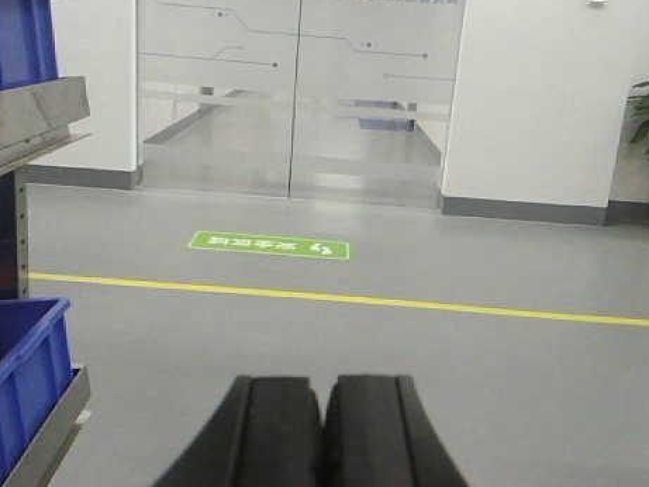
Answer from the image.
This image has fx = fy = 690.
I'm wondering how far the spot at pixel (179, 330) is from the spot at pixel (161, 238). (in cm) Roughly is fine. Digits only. 105
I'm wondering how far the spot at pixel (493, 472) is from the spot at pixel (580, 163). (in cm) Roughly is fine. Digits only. 280
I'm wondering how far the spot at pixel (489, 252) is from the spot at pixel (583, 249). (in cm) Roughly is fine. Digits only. 55
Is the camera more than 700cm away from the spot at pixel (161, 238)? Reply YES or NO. NO.
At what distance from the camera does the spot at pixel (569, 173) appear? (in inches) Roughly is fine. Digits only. 163
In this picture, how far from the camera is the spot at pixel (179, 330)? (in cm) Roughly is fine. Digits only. 240
